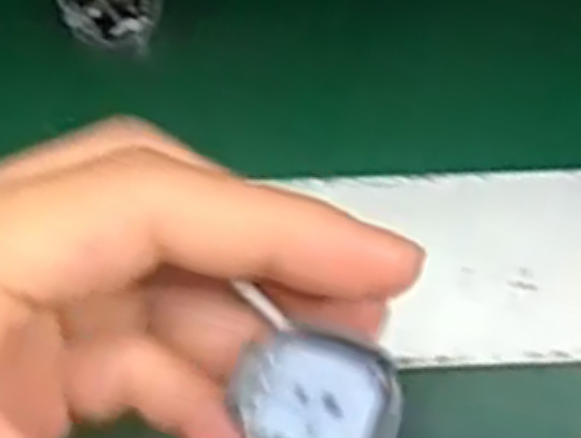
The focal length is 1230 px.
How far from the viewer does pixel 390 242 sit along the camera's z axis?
19.0 centimetres

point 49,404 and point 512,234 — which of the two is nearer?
point 49,404

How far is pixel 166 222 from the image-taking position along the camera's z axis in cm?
17.9

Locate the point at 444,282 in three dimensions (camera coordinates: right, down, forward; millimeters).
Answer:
(39, 16, 306)

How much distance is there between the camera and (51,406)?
0.712 ft

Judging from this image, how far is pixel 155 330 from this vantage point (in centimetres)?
21.8

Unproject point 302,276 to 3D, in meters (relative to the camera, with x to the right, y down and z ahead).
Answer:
(0.002, 0.009, 0.185)

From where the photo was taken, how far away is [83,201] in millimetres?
175

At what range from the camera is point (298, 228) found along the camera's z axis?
0.607 ft

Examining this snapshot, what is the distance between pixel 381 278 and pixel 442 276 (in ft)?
0.394

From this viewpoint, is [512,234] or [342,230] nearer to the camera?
[342,230]

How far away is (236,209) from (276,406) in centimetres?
4.1

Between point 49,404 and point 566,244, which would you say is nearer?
point 49,404

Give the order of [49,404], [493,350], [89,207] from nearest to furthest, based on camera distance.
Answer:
[89,207]
[49,404]
[493,350]

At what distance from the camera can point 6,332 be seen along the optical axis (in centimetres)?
17.6

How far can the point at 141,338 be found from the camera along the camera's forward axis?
0.218m

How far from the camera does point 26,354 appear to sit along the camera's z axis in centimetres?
21.2

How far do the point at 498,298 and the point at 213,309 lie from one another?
108 millimetres

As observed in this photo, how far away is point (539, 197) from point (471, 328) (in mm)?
38

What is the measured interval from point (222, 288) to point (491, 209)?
111mm

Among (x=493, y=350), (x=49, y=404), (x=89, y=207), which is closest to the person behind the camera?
(x=89, y=207)

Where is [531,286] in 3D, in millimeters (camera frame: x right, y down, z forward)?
(60, 17, 304)
